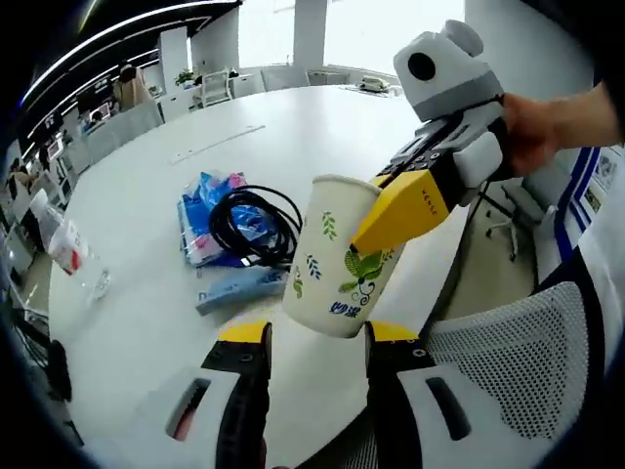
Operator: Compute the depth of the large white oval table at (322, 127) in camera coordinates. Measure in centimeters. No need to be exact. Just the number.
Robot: 54
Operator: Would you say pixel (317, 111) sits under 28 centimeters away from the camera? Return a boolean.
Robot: false
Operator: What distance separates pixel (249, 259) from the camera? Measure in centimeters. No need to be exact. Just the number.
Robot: 18
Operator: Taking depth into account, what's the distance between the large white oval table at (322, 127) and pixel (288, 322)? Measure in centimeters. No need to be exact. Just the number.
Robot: 53
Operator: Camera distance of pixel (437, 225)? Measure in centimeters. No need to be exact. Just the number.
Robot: 8
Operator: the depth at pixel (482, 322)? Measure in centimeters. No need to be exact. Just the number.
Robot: 13
